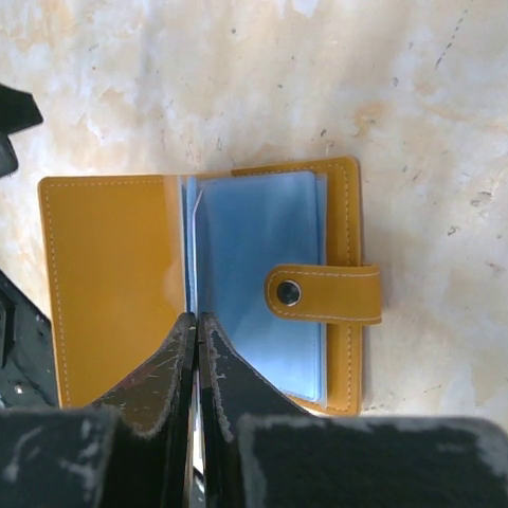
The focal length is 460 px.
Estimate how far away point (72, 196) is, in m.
0.186
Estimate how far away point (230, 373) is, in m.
0.093
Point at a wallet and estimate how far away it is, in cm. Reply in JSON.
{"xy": [231, 243], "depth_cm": 19.4}
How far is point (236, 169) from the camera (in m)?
0.210
